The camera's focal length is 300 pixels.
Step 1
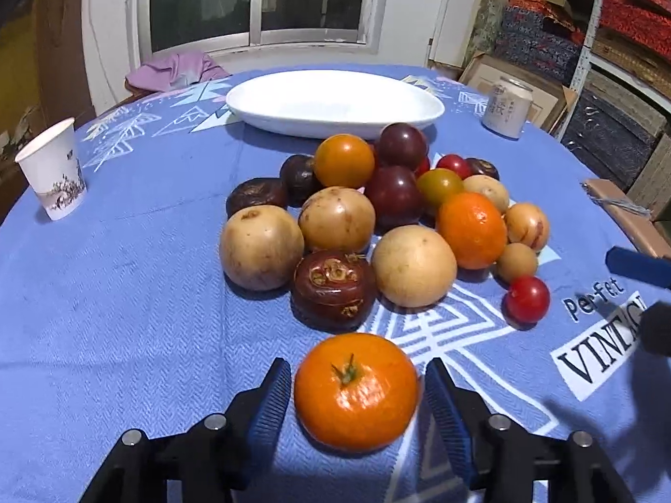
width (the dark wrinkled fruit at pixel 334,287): 3.9 centimetres.
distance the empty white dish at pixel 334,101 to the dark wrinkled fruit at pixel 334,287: 32.2 centimetres.
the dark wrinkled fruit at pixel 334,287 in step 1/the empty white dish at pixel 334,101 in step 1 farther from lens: The empty white dish.
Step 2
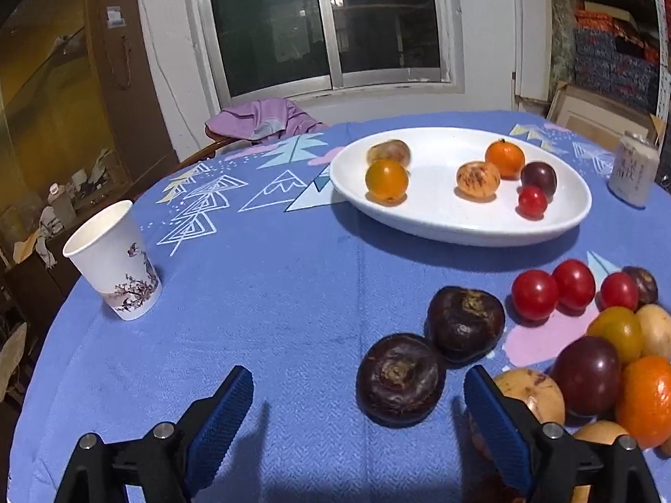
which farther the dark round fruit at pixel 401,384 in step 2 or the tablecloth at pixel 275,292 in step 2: The tablecloth.
